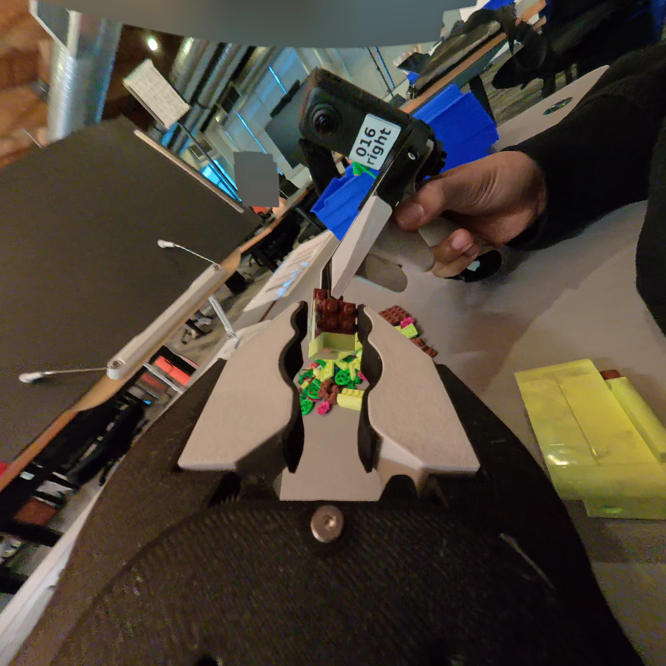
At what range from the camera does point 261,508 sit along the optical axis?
0.171 feet

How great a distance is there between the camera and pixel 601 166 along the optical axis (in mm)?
195

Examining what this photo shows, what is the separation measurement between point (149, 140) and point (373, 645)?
662 mm

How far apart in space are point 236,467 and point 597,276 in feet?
0.809

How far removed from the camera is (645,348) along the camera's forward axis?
0.475ft

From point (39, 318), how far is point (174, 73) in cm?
580.0

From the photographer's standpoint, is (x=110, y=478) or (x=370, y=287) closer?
(x=110, y=478)

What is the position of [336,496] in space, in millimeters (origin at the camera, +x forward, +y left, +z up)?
(196, -3, -115)

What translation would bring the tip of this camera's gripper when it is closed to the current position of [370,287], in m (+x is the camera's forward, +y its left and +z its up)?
(0.235, -0.052, 0.049)

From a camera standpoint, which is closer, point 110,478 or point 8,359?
point 110,478

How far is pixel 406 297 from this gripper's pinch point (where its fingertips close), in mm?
184

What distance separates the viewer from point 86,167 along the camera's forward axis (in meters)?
0.425

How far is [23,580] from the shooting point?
4.239 ft

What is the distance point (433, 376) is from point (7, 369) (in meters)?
0.471

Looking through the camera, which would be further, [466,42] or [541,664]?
[466,42]

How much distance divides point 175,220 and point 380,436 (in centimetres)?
51.0

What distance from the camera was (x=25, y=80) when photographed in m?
3.132

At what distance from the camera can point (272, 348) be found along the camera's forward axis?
0.329 ft

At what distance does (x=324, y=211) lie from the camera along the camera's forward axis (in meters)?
0.501

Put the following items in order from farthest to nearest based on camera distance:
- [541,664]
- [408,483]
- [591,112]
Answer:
[591,112], [408,483], [541,664]

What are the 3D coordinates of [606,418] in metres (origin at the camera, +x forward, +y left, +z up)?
(0.113, -0.111, -0.035)

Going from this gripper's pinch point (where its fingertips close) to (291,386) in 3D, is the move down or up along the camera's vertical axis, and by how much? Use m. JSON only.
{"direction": "down", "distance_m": 0.031}

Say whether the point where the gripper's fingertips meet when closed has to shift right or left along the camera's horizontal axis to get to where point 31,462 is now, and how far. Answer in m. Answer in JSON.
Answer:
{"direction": "left", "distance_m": 1.352}

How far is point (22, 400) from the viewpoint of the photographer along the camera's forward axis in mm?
319

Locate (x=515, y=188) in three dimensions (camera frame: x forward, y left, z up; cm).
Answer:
(19.4, -12.7, 10.0)

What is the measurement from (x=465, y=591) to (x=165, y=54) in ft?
20.400

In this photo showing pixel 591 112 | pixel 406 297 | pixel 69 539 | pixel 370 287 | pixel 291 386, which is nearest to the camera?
pixel 291 386
